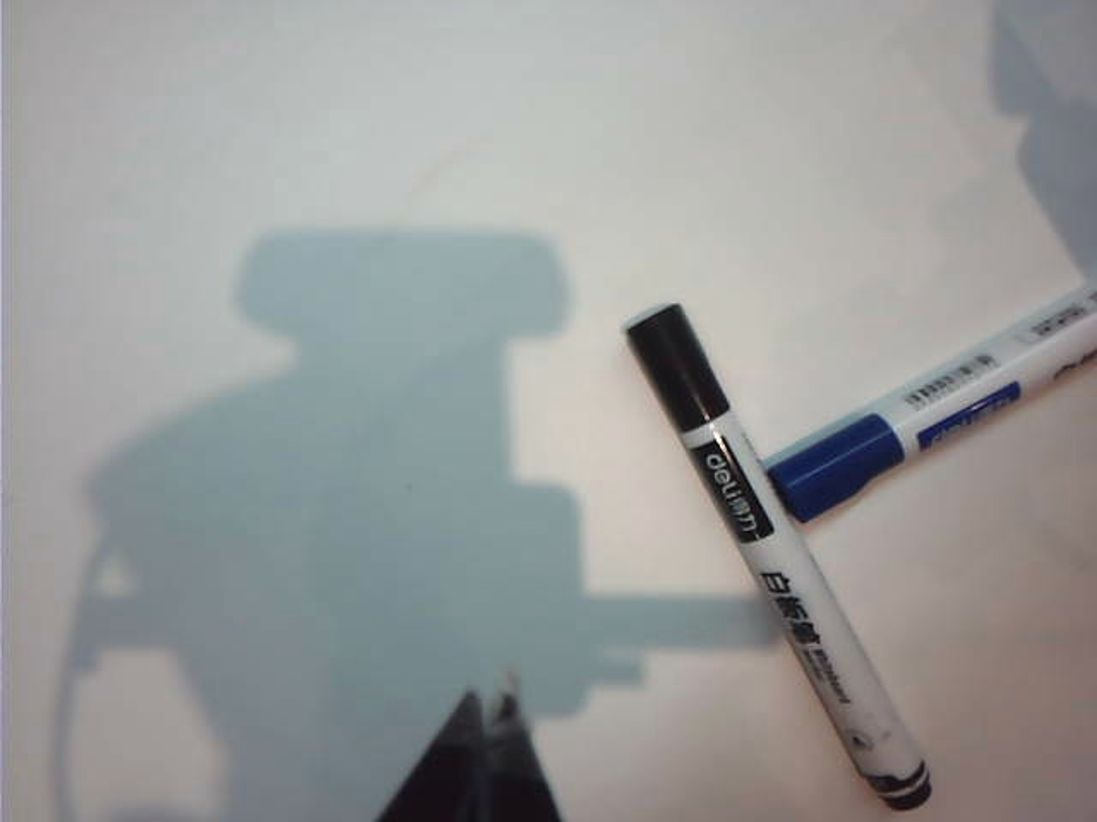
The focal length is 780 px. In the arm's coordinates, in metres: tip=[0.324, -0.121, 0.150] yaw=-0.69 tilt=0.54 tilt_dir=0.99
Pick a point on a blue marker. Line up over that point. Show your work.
Blue marker: pixel (828, 466)
Going straight down, the gripper lands at: (556, 563)
Error right in the image ≈ 0.068 m
Error up in the image ≈ 0.029 m
Image right, in the arm's axes = (cos(yaw), sin(yaw)) = (cos(-0.69), sin(-0.69)) = (0.771, -0.637)
Image up, in the arm's axes = (-sin(yaw), cos(yaw)) = (0.637, 0.771)
Move = error right * image right + error up * image up = 0.068 * (0.771, -0.637) + 0.029 * (0.637, 0.771) = (0.071, -0.021) m
Goal = tip + move = (0.324, -0.121) + (0.071, -0.021) = (0.395, -0.142) m
Length of the move = sqrt(0.071^2 + (-0.021)^2) = 0.074 m
Lined up before moving (within 0.02 m)? 0.074 >= 0.02, so no
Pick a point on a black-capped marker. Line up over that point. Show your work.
Black-capped marker: pixel (885, 754)
Going straight down, the gripper lands at: (556, 563)
Error right in the image ≈ 0.085 m
Error up in the image ≈ -0.044 m
Image right, in the arm's axes = (cos(yaw), sin(yaw)) = (cos(-0.69), sin(-0.69)) = (0.771, -0.637)
Image up, in the arm's axes = (-sin(yaw), cos(yaw)) = (0.637, 0.771)
Move = error right * image right + error up * image up = 0.085 * (0.771, -0.637) + (-0.044) * (0.637, 0.771) = (0.038, -0.088) m
Goal = tip + move = (0.324, -0.121) + (0.038, -0.088) = (0.362, -0.209) m
Length of the move = sqrt(0.038^2 + (-0.088)^2) = 0.096 m
Lined up before moving (within 0.02 m)? 0.096 >= 0.02, so no
